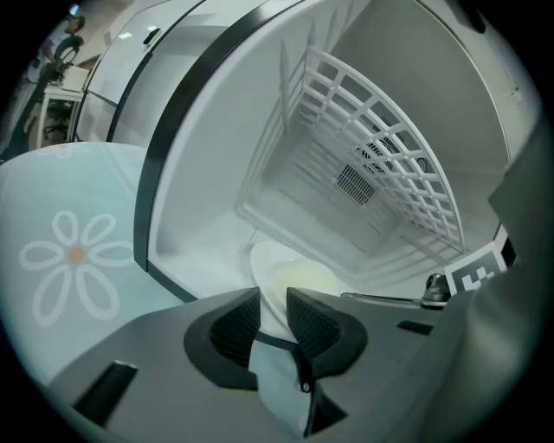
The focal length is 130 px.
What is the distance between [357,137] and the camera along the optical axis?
13.9 cm

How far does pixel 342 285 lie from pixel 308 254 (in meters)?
0.096

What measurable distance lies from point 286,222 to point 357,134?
0.658 ft

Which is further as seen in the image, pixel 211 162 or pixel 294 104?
pixel 294 104

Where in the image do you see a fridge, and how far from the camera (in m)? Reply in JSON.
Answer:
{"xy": [363, 130], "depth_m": 0.117}

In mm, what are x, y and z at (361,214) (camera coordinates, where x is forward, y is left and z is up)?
(260, -185, 17)

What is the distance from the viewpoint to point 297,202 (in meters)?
0.262

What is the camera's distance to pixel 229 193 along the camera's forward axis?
15.8 cm

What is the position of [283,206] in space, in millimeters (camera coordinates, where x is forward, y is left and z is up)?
(266, -12, 31)

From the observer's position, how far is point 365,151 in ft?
0.508

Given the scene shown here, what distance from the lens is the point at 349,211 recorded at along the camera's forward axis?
10.26 inches

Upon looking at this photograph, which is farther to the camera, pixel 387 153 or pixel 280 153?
pixel 280 153

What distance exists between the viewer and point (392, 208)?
24.7cm

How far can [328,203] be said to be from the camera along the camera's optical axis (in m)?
0.259

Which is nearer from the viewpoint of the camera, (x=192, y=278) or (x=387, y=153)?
(x=192, y=278)

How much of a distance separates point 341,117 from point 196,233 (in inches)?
8.28

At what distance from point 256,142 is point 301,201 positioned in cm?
15.7

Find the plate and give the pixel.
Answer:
[270,269]

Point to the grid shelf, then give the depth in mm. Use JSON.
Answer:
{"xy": [382, 163], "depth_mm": 148}

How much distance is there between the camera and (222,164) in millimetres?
101
